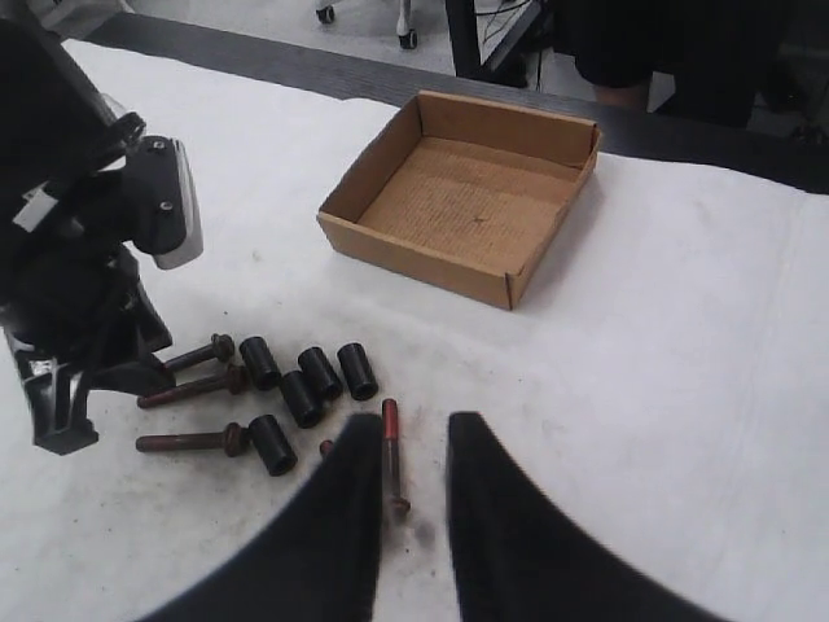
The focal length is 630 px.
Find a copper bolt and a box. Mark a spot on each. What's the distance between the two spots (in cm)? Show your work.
Copper bolt: at (398, 504), depth ≈ 34.1 cm
Box: at (456, 200), depth ≈ 49.5 cm
Gap in the image plane ≈ 18.7 cm
Depth gap = 49.5 - 34.1 = 15.4 cm
Straight-line distance = √(gap in the image plane² + depth gap²) = √(18.7² + 15.4²) = 24.2 cm
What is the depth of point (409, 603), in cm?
32.2
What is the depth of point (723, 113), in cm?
96.9
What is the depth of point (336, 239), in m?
0.467
